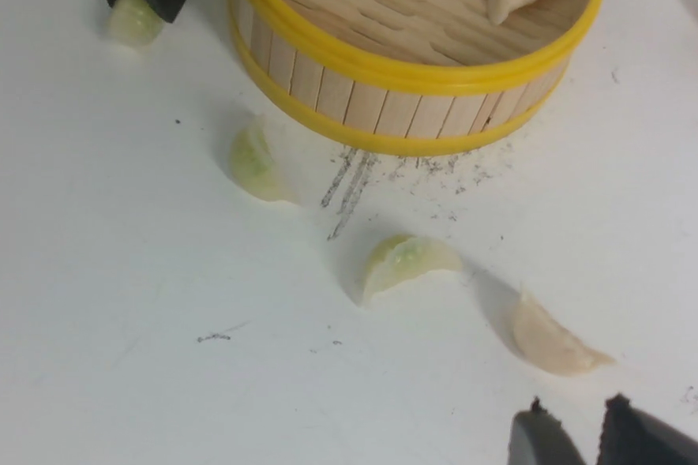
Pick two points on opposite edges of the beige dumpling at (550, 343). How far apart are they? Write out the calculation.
Real size ≈ 4.7 cm
Opposite edges: (513, 314), (586, 372)
Size in the image = √((586 − 513)² + (372 − 314)²) = 93 px
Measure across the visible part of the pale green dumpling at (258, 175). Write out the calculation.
Real size ≈ 4.2 cm
Opposite edges: (240, 131), (269, 200)
Size in the image = √((269 − 240)² + (200 − 131)²) = 75 px
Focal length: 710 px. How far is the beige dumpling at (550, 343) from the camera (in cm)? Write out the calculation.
Distance from the camera = focal length × real size ÷ size in the image = 710 × 4.7 ÷ 93 = 35.9 cm
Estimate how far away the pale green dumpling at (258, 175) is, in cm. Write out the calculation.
Distance from the camera = focal length × real size ÷ size in the image = 710 × 4.2 ÷ 75 = 39.8 cm
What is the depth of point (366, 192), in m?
0.418
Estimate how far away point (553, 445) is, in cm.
9.7
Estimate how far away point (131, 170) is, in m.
0.409
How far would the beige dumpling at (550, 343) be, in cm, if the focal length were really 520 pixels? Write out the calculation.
Distance from the camera = focal length × real size ÷ size in the image = 520 × 4.7 ÷ 93 = 26.3 cm
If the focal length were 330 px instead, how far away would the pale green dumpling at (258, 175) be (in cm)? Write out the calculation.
Distance from the camera = focal length × real size ÷ size in the image = 330 × 4.2 ÷ 75 = 18.5 cm
